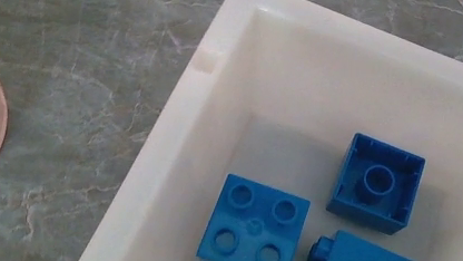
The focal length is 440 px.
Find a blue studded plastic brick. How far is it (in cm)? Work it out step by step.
Position in the image: (248, 244)
Opposite edges: (210, 218), (296, 246)
Span in the image = √((296 − 210)² + (246 − 218)²) = 90 px
Physical span ≈ 3.1 cm
Distance from the camera = focal length × physical span ÷ span in the image = 440 × 3.1 ÷ 90 = 15.2 cm
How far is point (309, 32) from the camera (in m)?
0.140
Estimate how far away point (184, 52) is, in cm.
22.0
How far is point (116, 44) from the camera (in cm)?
21.8
